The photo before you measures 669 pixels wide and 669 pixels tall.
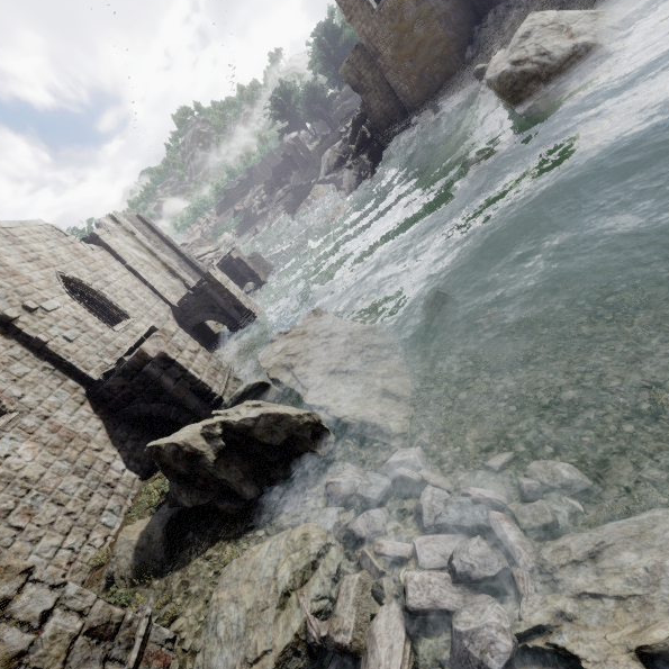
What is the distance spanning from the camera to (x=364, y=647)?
4.28 metres

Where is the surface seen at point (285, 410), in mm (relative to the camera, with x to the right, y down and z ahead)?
(-1055, 1630, 7559)

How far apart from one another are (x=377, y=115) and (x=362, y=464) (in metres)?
37.0

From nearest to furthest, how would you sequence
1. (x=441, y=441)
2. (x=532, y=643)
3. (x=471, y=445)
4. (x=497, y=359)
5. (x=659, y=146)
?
(x=532, y=643) → (x=471, y=445) → (x=441, y=441) → (x=497, y=359) → (x=659, y=146)

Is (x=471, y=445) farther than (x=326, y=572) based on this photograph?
Yes

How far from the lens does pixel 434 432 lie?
6.95 metres

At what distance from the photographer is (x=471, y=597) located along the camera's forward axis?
416cm

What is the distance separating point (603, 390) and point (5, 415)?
42.7 ft

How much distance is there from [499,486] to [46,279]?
16701mm

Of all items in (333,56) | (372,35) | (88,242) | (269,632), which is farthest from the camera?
(333,56)

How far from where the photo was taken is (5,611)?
171 inches

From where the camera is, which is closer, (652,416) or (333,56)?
(652,416)

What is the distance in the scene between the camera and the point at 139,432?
471 inches

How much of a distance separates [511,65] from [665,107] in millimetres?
5451

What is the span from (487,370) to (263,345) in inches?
428

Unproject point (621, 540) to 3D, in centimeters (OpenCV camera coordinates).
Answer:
(305, 220, 386)

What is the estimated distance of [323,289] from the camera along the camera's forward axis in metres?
17.7

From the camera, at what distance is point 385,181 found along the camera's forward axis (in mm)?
28599

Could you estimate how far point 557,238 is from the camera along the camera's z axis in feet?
32.3

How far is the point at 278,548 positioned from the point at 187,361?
24.7 feet

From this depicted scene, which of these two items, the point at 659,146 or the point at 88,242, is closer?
the point at 659,146

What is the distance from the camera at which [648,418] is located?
5.07 metres

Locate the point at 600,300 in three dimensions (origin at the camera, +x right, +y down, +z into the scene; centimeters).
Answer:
(527, -66, 727)
